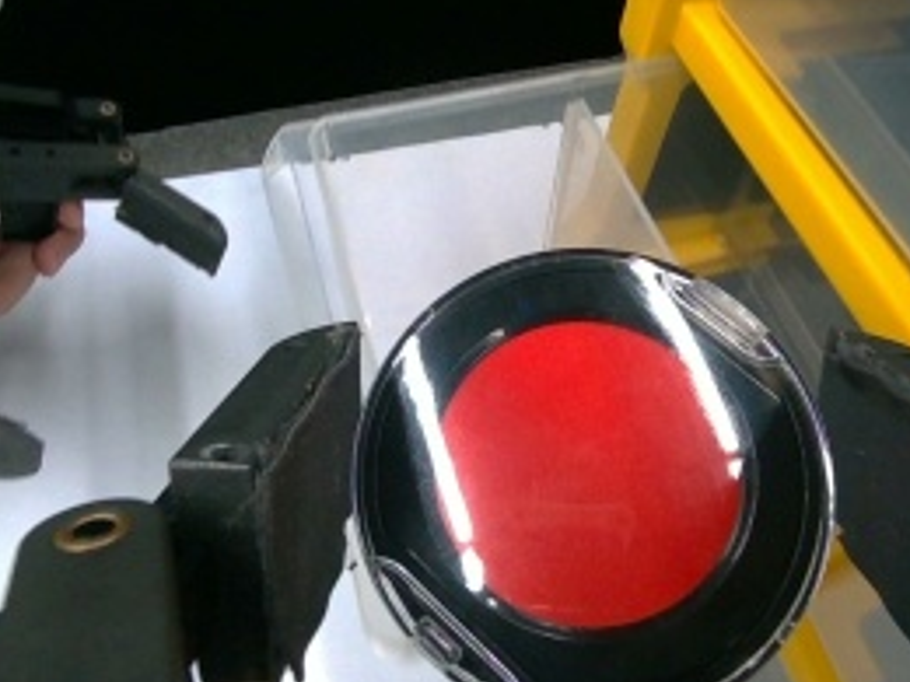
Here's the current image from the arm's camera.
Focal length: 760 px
the round red-faced disc width (real)	1.3 in.
